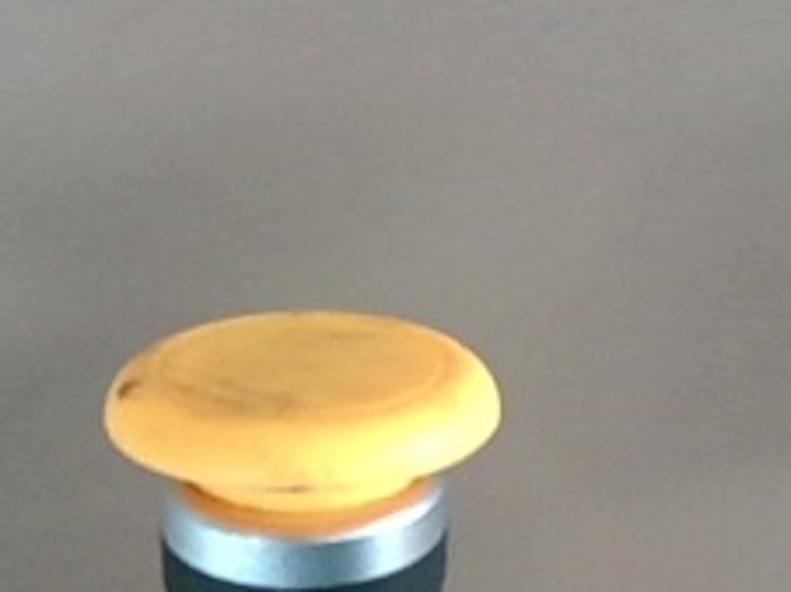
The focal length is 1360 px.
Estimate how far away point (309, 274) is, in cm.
27.1
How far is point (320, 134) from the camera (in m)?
0.263
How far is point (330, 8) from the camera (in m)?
0.255
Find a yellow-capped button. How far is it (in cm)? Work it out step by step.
Location: (299, 418)
Opposite edges: (106, 420), (495, 420)
Apparent size = 495 - 106 = 389 px
Physical size ≈ 3.7 cm
Distance = focal length × physical size / apparent size = 1360 × 3.7 / 389 = 12.9 cm
